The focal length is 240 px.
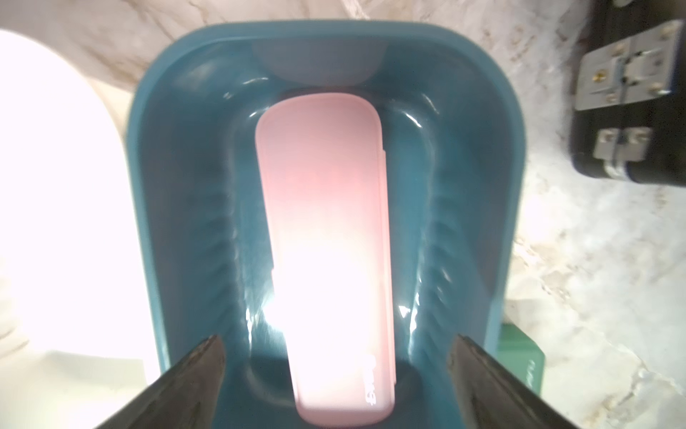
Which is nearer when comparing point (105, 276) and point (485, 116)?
point (485, 116)

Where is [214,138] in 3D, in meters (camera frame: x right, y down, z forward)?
(-0.071, -0.040, 0.140)

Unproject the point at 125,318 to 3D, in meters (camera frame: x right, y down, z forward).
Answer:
(-0.169, 0.078, 0.191)

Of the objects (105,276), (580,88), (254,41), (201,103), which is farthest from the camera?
(105,276)

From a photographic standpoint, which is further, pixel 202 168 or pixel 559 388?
pixel 559 388

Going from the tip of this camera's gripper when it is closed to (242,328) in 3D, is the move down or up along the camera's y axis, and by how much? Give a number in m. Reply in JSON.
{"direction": "down", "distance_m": 0.029}

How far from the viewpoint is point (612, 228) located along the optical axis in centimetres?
16.9

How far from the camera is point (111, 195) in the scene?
17.0cm

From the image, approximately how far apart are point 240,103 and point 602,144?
0.201 metres

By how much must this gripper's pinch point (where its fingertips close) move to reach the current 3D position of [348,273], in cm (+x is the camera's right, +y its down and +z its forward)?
(0.6, -1.6, 5.6)

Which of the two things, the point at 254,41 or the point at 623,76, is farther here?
the point at 623,76

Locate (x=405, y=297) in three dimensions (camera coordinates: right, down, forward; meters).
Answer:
(0.050, 0.058, 0.176)

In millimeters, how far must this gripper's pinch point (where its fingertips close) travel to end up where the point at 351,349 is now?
75

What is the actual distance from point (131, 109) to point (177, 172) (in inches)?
1.22

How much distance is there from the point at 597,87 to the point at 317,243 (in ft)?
0.567

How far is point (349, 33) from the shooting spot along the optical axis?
8.8 centimetres

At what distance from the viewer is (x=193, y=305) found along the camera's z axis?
135mm

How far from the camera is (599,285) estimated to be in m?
0.178

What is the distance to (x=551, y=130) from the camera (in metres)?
0.156

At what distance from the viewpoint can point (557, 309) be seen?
7.23 inches

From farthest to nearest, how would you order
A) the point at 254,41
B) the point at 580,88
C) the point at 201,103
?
1. the point at 580,88
2. the point at 201,103
3. the point at 254,41

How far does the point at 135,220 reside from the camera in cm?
10.3

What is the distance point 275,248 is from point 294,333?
0.185ft

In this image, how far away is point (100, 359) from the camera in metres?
0.199

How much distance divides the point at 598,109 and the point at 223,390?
278mm

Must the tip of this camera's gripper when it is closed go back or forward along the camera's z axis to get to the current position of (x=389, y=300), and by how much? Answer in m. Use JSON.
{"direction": "forward", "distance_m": 0.060}

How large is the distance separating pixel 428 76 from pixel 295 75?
6.4 cm
